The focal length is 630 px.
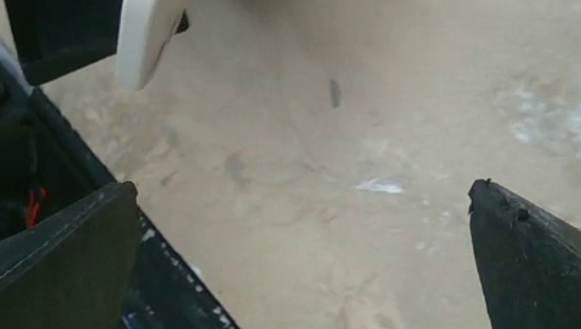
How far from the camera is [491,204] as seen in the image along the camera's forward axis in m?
0.131

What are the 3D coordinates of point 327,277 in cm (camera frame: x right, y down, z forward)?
(1.8, 5.5, 30.8)

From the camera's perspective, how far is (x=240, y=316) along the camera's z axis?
0.347 metres

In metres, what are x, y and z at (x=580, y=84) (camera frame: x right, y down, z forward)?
(0.108, -0.030, 0.227)

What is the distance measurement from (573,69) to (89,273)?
0.620 feet

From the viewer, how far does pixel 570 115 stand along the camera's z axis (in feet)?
0.755

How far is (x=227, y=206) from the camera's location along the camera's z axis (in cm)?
35.0

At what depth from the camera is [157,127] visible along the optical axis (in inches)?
15.17

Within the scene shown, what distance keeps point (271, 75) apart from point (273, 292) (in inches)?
4.44

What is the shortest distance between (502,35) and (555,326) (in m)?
0.171

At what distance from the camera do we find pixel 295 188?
0.318 meters

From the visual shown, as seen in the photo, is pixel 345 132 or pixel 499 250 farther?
pixel 345 132

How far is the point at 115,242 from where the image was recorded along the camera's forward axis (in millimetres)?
134

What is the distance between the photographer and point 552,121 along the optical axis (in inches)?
9.23

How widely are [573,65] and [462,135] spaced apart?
0.052 meters

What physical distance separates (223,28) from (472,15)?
14.6 cm

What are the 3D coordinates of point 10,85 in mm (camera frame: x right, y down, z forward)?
(-217, -62, 485)

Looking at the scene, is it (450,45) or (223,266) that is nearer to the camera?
(450,45)

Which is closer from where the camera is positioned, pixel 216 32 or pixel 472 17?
pixel 472 17

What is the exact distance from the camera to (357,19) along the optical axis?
288mm

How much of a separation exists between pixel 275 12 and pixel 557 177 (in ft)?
0.531

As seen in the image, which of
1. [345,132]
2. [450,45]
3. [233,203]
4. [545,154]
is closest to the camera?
[545,154]

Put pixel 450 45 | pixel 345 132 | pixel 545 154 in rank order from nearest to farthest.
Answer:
pixel 545 154, pixel 450 45, pixel 345 132
